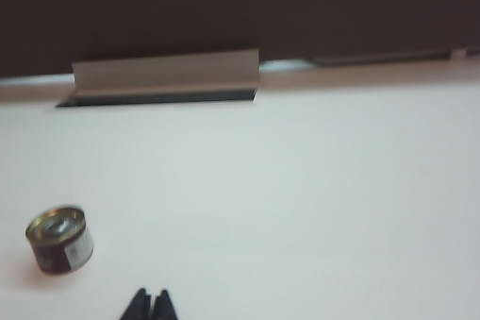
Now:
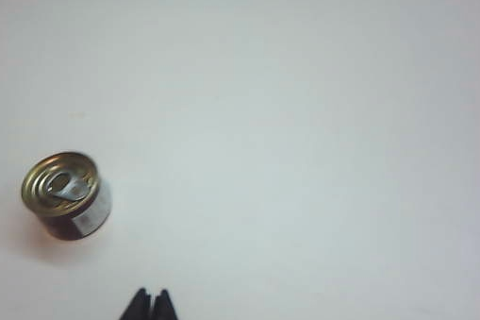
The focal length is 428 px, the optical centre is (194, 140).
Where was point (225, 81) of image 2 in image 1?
[183, 165]
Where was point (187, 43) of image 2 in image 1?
[153, 146]
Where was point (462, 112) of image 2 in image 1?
[352, 164]
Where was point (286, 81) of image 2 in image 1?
[228, 160]
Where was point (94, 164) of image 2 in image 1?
[83, 213]
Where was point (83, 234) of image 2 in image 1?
[73, 266]
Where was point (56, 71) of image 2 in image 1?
[50, 173]
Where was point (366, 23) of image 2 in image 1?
[283, 122]
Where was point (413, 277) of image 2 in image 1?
[323, 260]
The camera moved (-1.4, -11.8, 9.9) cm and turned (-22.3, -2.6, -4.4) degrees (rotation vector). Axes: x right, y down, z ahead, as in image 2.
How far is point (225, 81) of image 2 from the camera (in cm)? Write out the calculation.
Same point in image 1: (183, 165)
Lens distortion: small
With the camera's turn undone = (183, 165) rotated by (22.3, 2.6, 4.4) degrees = (207, -7)
Parallax in y = -7 − 81 = -88 px
Pixels from centre = -7 − 140 = -147 px
Depth = (focal length × move down − pixels from centre × move ahead) / parallax = (428 × (-11.8) − (-147) × 9.9) / (-88) = (-5050.4 − (-1455.3)) / (-88) = -3595.1 / (-88) = 40.9 cm
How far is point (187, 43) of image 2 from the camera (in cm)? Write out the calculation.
Same point in image 1: (153, 146)
Lens distortion: small
With the camera's turn undone = (153, 146) rotated by (22.3, 2.6, 4.4) degrees = (177, -31)
Parallax in y = -31 − 43 = -74 px
Pixels from centre = -31 − 140 = -171 px
Depth = (focal length × move down − pixels from centre × move ahead) / parallax = (428 × (-11.8) − (-171) × 9.9) / (-74) = (-5050.4 − (-1692.9)) / (-74) = -3357.5 / (-74) = 45.4 cm
